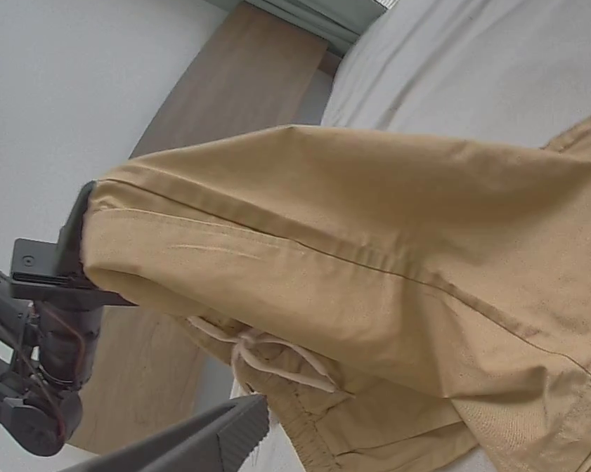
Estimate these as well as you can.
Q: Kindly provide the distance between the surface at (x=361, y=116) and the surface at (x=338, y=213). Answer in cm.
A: I get 58.3 cm.
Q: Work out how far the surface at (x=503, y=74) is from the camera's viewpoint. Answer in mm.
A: That's 354 mm.
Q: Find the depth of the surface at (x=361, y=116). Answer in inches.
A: Roughly 31.4 in from the viewpoint.
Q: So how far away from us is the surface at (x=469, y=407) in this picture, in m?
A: The surface at (x=469, y=407) sits about 0.225 m away.
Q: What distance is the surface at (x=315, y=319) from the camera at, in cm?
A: Maybe 25.1 cm.
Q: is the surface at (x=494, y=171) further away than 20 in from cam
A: Nope.
